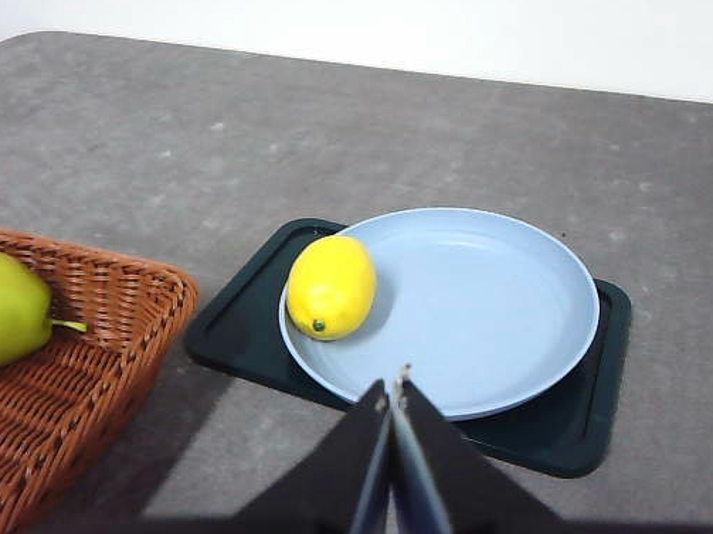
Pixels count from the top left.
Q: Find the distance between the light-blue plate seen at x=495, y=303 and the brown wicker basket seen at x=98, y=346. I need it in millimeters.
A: 256
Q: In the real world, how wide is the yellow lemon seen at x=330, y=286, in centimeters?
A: 5.5
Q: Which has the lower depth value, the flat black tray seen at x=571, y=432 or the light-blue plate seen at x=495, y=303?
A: flat black tray
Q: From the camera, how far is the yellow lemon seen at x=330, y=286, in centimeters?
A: 37.6
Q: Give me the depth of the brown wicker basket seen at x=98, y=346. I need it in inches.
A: 15.9
